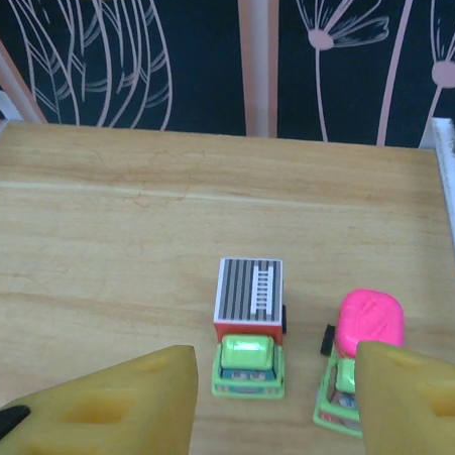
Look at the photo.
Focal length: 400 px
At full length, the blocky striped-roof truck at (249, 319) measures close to 2.2 inches.
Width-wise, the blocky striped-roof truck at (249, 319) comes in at 1.0 inches.
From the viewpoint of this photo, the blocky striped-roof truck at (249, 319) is 5.9 inches away.
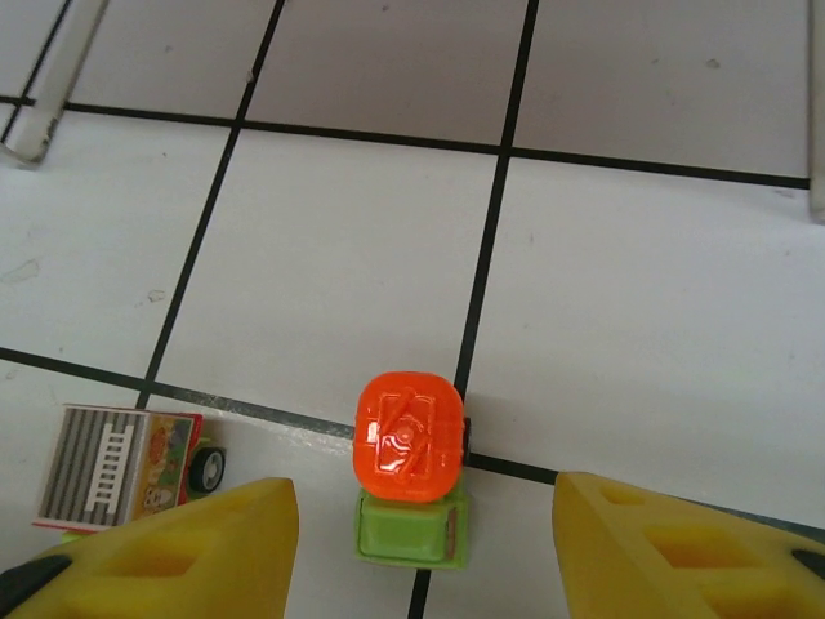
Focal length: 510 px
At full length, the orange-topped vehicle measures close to 1.8 inches.
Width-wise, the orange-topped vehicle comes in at 0.9 inches.
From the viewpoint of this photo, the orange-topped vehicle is 4.4 inches away.
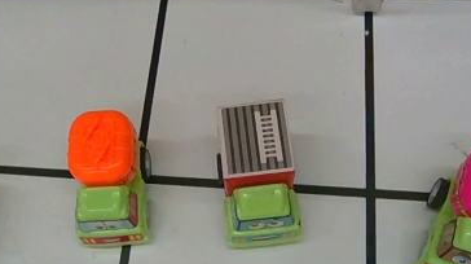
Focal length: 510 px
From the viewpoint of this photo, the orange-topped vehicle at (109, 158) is 7.5 inches away.
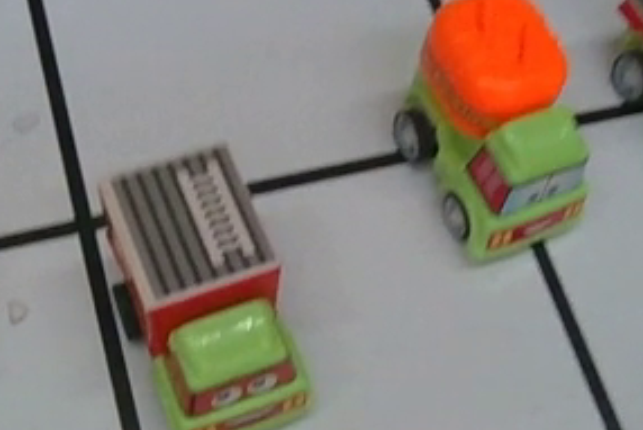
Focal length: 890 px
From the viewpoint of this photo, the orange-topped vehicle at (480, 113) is 7.2 inches away.
